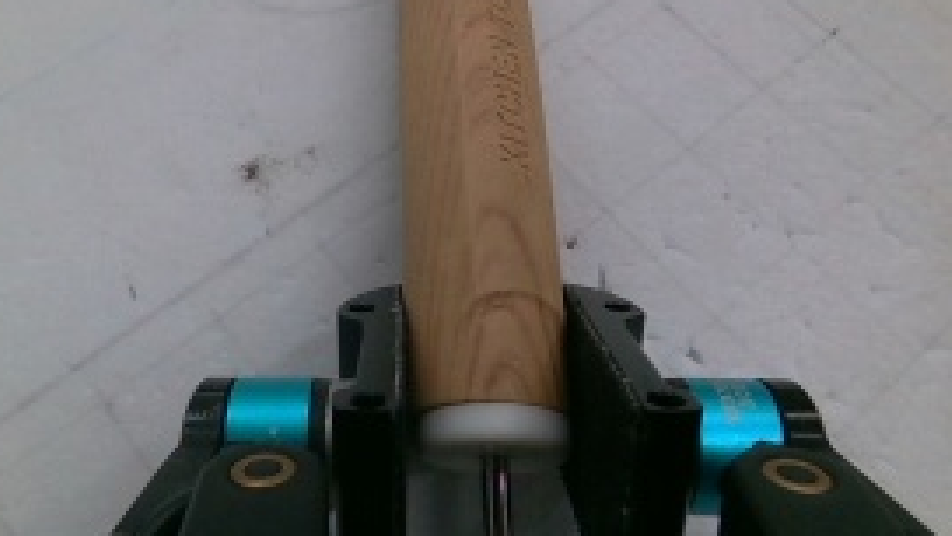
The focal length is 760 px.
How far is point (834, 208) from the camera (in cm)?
12.5
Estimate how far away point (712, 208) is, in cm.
12.4
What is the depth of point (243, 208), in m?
0.122
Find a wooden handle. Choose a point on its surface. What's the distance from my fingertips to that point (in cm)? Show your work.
Where the fingertips would meet: pixel (474, 369), depth ~ 11.4 cm
Wooden handle: pixel (484, 285), depth ~ 8.7 cm
Ahead = object depth - fingertip depth = 8.7 - 11.4 = -2.7 cm
Right of the fingertips ~ -0.1 cm
Down from the fingertips ~ -1.1 cm
Distance = sqrt(ahead**2 + right**2 + down**2) = sqrt((-2.7)**2 + (-0.1)**2 + (-1.1)**2) = 2.9 cm
